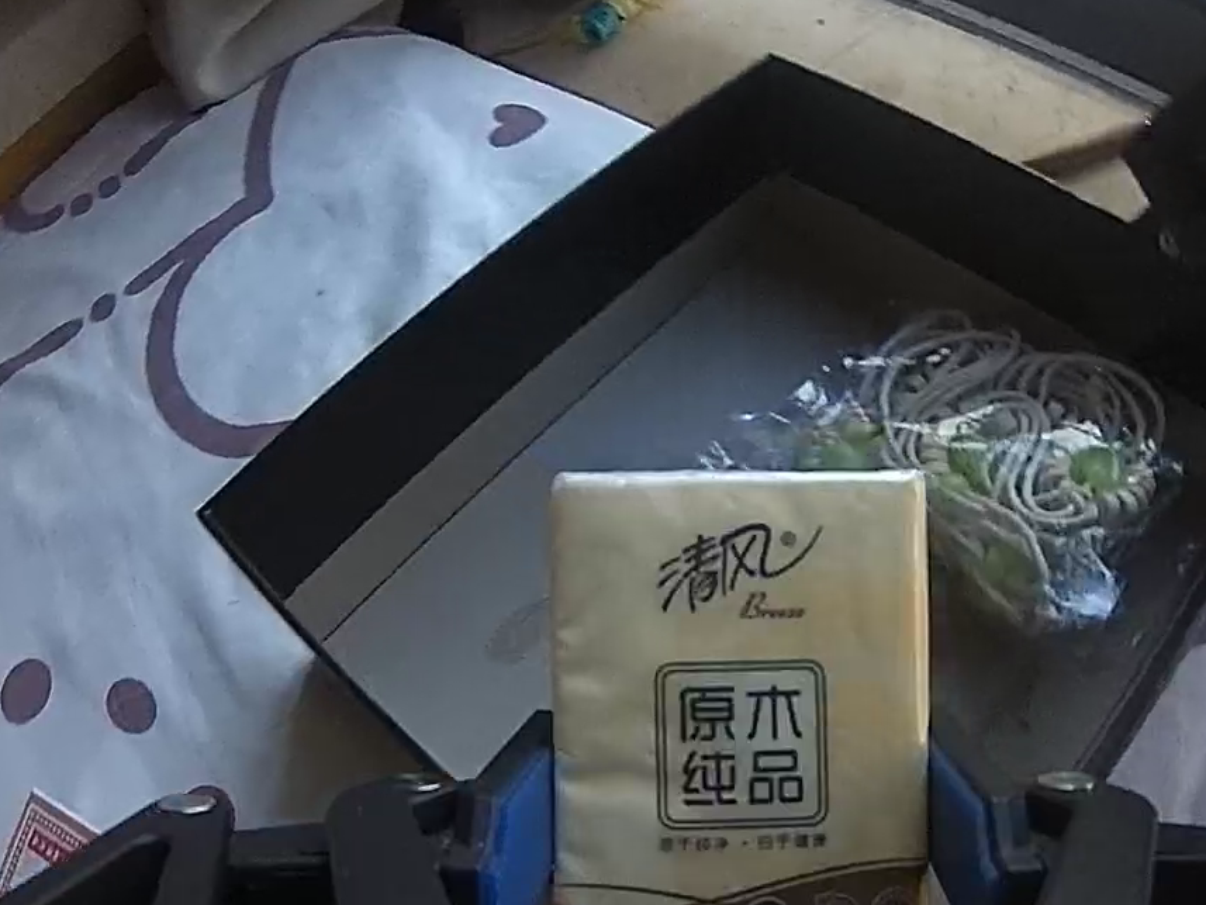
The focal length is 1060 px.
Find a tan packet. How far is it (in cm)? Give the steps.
Pixel: (733, 624)
Edge pixels: (555, 734), (926, 731)
Size in pixels = √((926 − 555)² + (734 − 731)²) = 371 px
True size ≈ 4.9 cm
Distance from the camera = focal length × true size / size in pixels = 1060 × 4.9 / 371 = 14.0 cm
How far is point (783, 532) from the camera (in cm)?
13.9
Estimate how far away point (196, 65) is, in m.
0.381
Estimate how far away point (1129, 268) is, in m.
0.247
